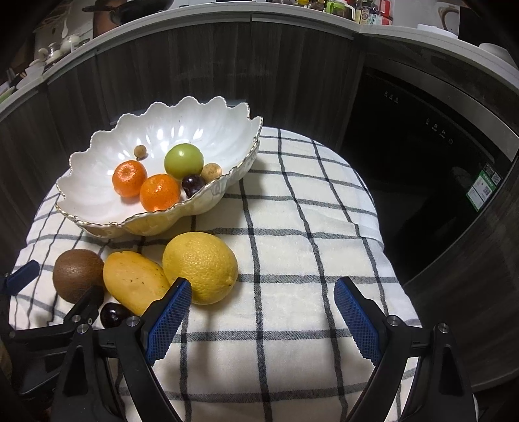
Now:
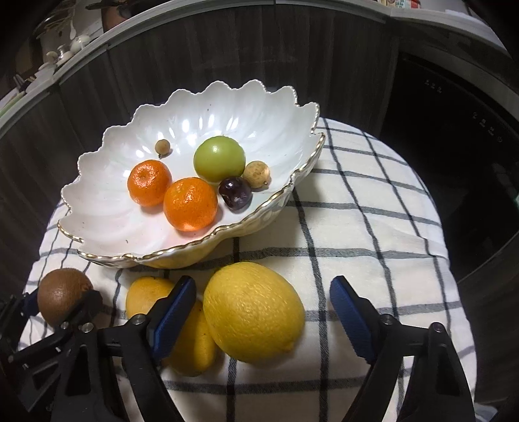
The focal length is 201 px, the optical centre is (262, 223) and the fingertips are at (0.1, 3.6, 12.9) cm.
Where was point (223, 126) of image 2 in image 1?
[190, 136]
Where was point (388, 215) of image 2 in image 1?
[321, 205]
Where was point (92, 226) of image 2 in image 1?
[83, 211]
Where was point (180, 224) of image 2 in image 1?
[152, 207]
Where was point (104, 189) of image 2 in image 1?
[92, 183]
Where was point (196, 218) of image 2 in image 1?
[163, 203]
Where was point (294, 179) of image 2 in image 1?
[231, 173]
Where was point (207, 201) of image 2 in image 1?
[172, 191]
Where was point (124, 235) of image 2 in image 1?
[108, 219]
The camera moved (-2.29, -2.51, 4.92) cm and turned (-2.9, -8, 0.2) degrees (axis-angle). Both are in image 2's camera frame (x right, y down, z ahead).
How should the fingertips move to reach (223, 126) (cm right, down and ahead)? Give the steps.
In image 1: (190, 136)
Lens distortion: too large to triangulate
Depth ~ 26.0 cm
Right of the camera ~ -5.6 cm
Down from the camera ~ -13.8 cm
Offset = (right, down, depth) - fingertips = (-5.6, -13.8, 26.0) - (0.1, 3.6, 12.9) = (-5.7, -17.4, 13.1) cm
Would closing now pinch that exact spot? no
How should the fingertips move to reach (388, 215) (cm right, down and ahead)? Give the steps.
In image 1: (321, 205)
Lens distortion: too large to triangulate
Depth ~ 17.3 cm
Right of the camera ~ 12.7 cm
Down from the camera ~ -0.8 cm
Offset = (right, down, depth) - fingertips = (12.7, -0.8, 17.3) - (0.1, 3.6, 12.9) = (12.6, -4.4, 4.4) cm
Would closing now pinch that exact spot? no
